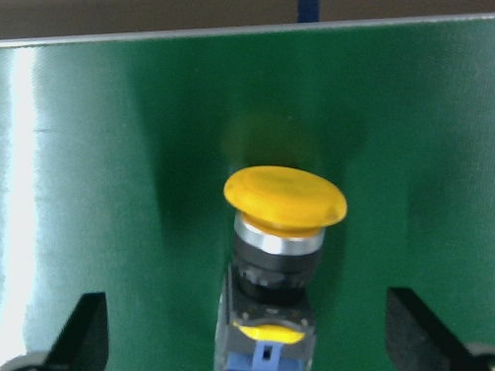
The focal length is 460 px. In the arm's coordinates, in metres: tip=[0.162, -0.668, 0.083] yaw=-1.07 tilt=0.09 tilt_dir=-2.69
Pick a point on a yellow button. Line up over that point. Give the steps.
Yellow button: at (282, 201)
Where the gripper would land: (243, 299)
Error right in the picture ≈ 0.013 m
Error up in the picture ≈ 0.038 m
Picture right, in the arm's axes = (cos(yaw), sin(yaw)) = (cos(-1.07), sin(-1.07)) = (0.480, -0.877)
Picture up, in the arm's axes = (-sin(yaw), cos(yaw)) = (0.877, 0.480)
Move = error right × picture right + error up × picture up = 0.013 × (0.480, -0.877) + 0.038 × (0.877, 0.480) = (0.040, 0.007) m
Goal = tip + move = (0.162, -0.668) + (0.040, 0.007) = (0.202, -0.661) m
Length of the move = √(0.040² + 0.007²) = 0.041 m
Lined up before the move (within 0.02 m)? 0.041 ≥ 0.02, so no
